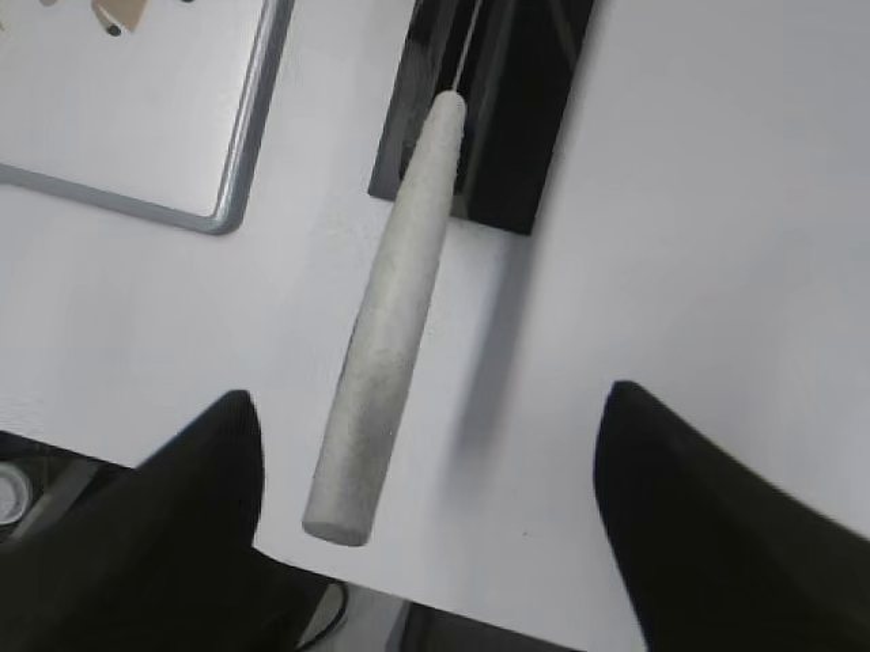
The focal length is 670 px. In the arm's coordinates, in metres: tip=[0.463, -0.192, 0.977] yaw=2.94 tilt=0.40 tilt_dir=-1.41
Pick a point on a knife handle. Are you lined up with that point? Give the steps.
Knife handle: pixel (388, 313)
Where the gripper would land: (483, 331)
Error right in the image ≈ -0.017 m
Error up in the image ≈ 0.020 m
Image right, in the arm's axes = (cos(yaw), sin(yaw)) = (cos(2.94), sin(2.94)) = (-0.980, 0.200)
Image up, in the arm's axes = (-sin(yaw), cos(yaw)) = (-0.200, -0.980)
Move = error right * image right + error up * image up = -0.017 * (-0.980, 0.200) + 0.020 * (-0.200, -0.980) = (0.013, -0.023) m
Goal = tip + move = (0.463, -0.192) + (0.013, -0.023) = (0.476, -0.215) m
Length of the move = sqrt(0.013^2 + (-0.023)^2) = 0.026 m
Lined up (within 0.02 m)? 0.026 >= 0.02, so no
